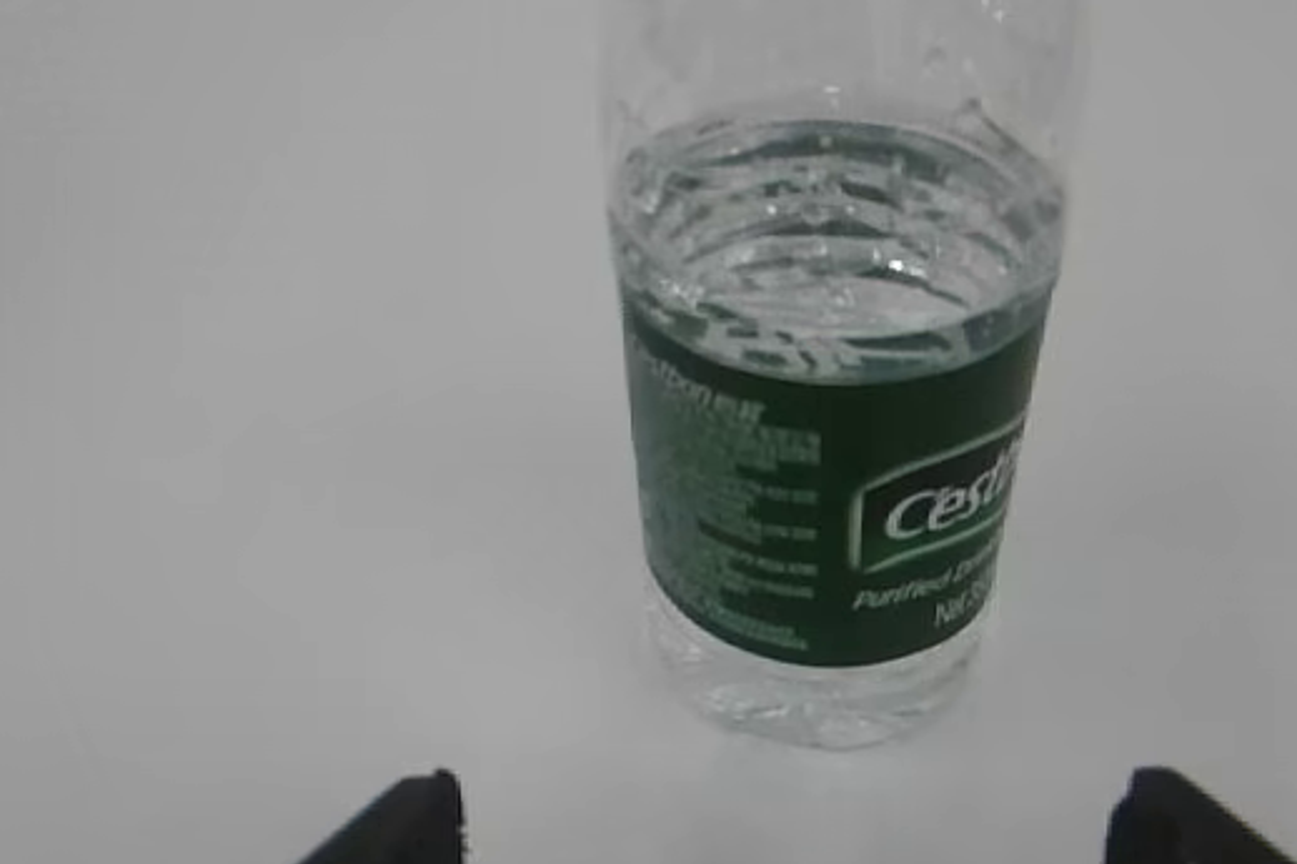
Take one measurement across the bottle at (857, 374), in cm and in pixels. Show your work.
Real span ≈ 5.5 cm
Edges: (627, 374), (1035, 374)
Span in the image = 1035 - 627 = 408 px
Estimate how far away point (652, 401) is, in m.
0.165
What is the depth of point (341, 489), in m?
0.251
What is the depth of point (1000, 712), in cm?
21.2
